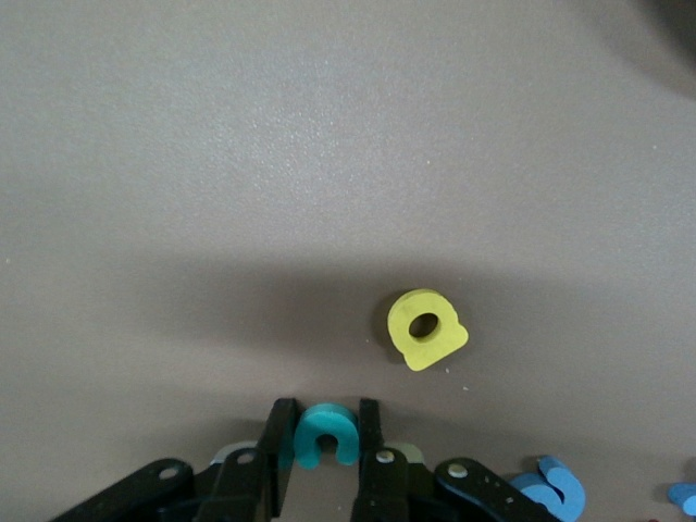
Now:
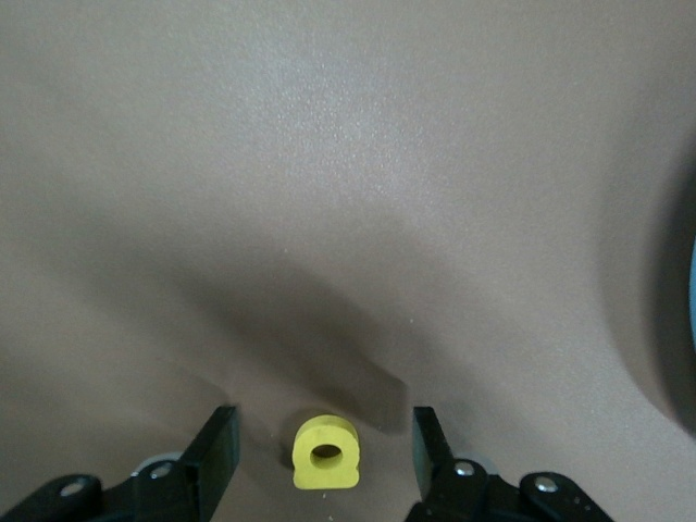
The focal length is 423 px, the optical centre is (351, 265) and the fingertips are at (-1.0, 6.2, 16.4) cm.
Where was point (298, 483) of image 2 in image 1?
[414, 366]
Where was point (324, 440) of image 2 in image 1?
[414, 314]
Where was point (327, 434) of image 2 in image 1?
[413, 306]
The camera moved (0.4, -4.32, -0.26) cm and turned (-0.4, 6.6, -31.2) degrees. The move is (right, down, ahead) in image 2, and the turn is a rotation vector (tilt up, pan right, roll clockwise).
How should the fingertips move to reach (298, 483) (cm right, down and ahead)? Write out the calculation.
Same point in image 1: (414, 366)
Lens distortion: small
With the camera's turn undone = (414, 366) rotated by (0.4, -6.6, 31.2) degrees = (307, 368)
Disparity in y = 368 - 483 = -115 px
Pixels from centre = 368 - 265 = 103 px
Depth = (focal length · move down - pixels from centre · move ahead) / disparity = (423 · (-4.32) - 103 · (-0.26)) / (-115) = (-1827.36 - (-26.78)) / (-115) = -1800.58 / (-115) = 15.7 cm
Right of the camera = (x - centre x) · depth / focal length = (298 - 351) · 15.7 / 423 = -2.0 cm
Down from the camera = (y - centre y) · depth / focal length = (483 - 265) · 15.7 / 423 = 8.1 cm
Offset = (right, down, depth) - fingertips = (-2.0, 8.1, 15.7) - (-1.0, 6.2, 16.4) = (-1.0, 1.9, -0.7) cm
Would the fingertips close on that exact spot? no
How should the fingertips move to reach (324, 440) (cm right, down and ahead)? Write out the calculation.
Same point in image 1: (414, 314)
Lens distortion: small
With the camera's turn undone = (414, 314) rotated by (0.4, -6.6, 31.2) degrees = (334, 323)
Disparity in y = 323 - 440 = -117 px
Pixels from centre = 323 - 265 = 58 px
Depth = (focal length · move down - pixels from centre · move ahead) / disparity = (423 · (-4.32) - 58 · (-0.26)) / (-117) = (-1827.36 - (-15.08)) / (-117) = -1812.28 / (-117) = 15.5 cm
Right of the camera = (x - centre x) · depth / focal length = (324 - 351) · 15.5 / 423 = -1.0 cm
Down from the camera = (y - centre y) · depth / focal length = (440 - 265) · 15.5 / 423 = 6.4 cm
Offset = (right, down, depth) - fingertips = (-1.0, 6.4, 15.5) - (-1.0, 6.2, 16.4) = (0.0, 0.2, -0.9) cm
Would the fingertips close on that exact spot? yes
